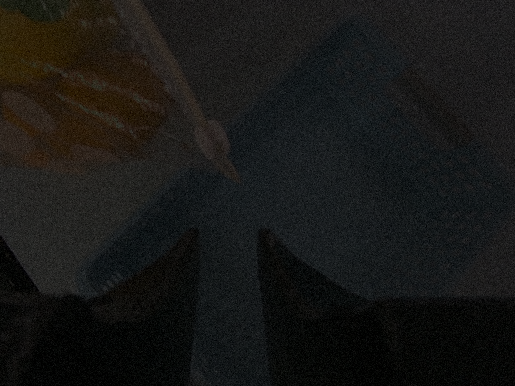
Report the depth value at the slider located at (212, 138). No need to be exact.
146 millimetres
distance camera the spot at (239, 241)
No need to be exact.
325 millimetres
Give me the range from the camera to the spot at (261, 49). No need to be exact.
347 millimetres
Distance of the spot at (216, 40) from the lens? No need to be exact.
338 millimetres
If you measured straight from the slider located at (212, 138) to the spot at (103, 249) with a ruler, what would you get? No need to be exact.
126 millimetres
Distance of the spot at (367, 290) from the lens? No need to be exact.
341 millimetres
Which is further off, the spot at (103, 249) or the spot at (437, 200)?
the spot at (437, 200)
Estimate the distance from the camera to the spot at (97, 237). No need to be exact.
299 millimetres
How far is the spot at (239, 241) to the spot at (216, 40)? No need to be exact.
198 millimetres
